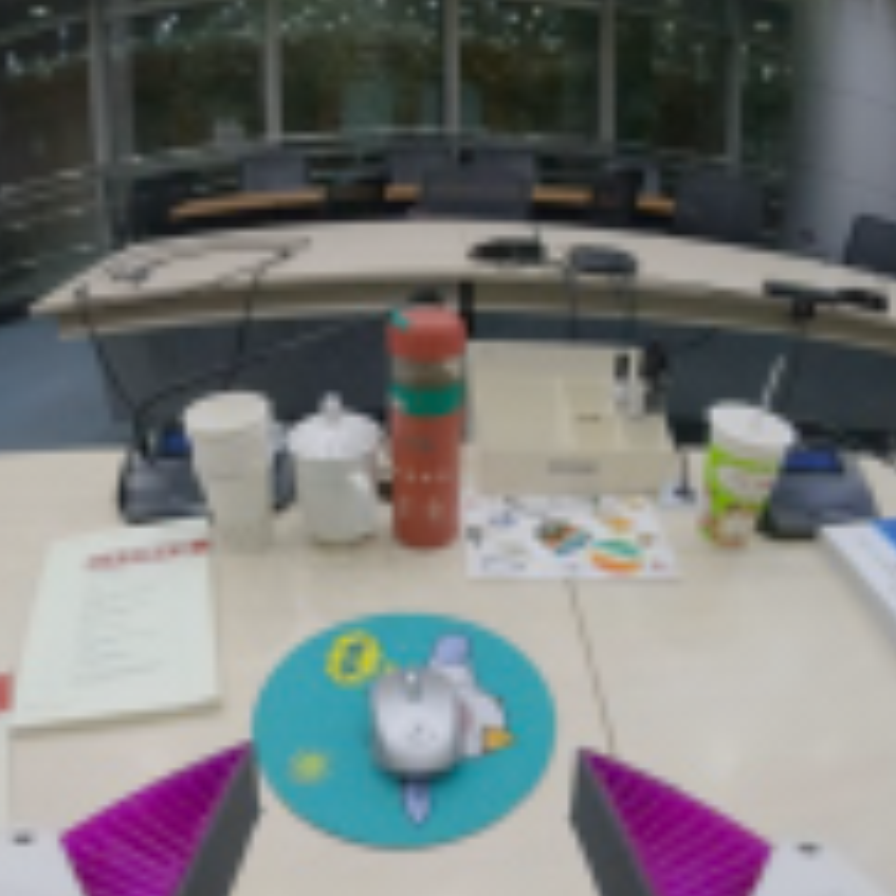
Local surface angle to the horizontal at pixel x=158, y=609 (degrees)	1
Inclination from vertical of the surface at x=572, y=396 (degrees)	59
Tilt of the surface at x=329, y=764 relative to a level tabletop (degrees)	0
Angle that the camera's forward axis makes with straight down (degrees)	62
